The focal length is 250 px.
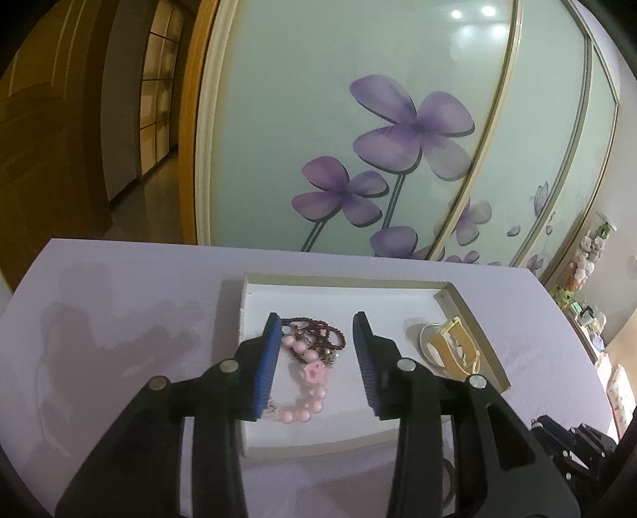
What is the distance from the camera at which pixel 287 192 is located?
0.63m

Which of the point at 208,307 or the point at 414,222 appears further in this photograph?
the point at 414,222

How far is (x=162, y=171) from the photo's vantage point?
230.9 centimetres

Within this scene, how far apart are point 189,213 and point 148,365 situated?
0.50 m

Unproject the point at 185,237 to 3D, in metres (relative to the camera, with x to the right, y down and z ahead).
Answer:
(-0.377, -0.065, 0.624)

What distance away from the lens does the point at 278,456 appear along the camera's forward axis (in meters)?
0.14

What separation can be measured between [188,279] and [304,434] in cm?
21.2

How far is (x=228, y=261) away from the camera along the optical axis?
11.96 inches

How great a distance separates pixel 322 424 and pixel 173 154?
361.3 cm

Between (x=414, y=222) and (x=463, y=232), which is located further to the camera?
(x=463, y=232)

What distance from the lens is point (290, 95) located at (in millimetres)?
467

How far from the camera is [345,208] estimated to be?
69.6cm

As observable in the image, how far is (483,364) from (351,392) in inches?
7.42

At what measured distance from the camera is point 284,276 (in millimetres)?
270

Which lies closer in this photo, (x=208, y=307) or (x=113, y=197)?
(x=208, y=307)

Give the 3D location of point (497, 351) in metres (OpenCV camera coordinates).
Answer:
(0.270, 0.136, 0.274)

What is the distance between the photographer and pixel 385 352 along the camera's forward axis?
0.09 m

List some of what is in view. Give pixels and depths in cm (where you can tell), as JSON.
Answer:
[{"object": "dark red bead bracelet", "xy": [323, 335]}, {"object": "shallow white tray", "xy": [342, 281], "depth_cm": 29.2}, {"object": "pink bead bracelet", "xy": [307, 403]}]
